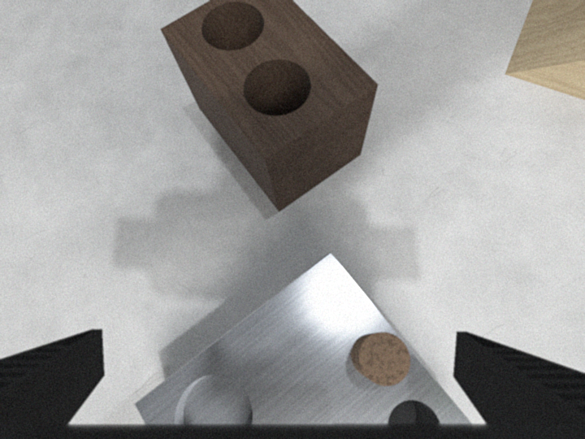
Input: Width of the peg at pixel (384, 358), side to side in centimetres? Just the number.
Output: 2
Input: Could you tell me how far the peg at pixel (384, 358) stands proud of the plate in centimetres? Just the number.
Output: 3
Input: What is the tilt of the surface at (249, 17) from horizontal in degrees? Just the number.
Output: 90
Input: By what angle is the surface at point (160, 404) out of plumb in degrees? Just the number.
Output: 90
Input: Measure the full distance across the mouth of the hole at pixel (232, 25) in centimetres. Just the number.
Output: 3
